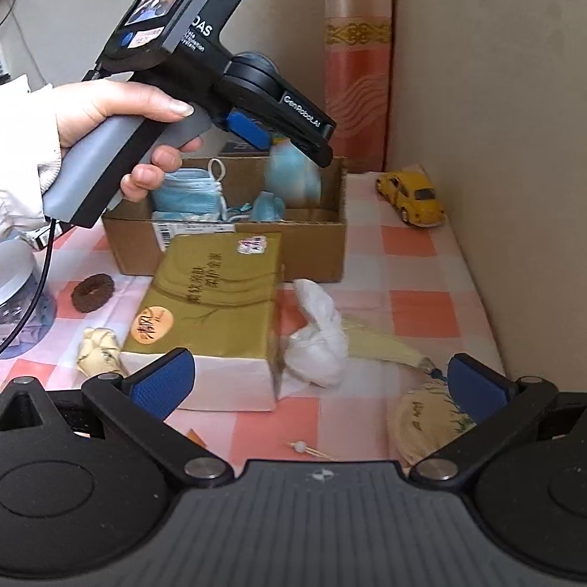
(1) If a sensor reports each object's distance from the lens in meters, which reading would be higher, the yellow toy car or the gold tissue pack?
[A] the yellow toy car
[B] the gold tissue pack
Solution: A
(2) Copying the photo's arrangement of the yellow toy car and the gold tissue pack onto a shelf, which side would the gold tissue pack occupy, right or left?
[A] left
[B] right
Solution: A
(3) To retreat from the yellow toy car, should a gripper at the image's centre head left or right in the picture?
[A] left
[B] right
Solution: A
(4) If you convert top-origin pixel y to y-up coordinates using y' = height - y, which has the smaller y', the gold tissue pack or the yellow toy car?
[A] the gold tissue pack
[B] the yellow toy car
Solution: A
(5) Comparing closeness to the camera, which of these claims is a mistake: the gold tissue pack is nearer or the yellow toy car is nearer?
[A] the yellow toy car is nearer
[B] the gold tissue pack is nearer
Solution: A
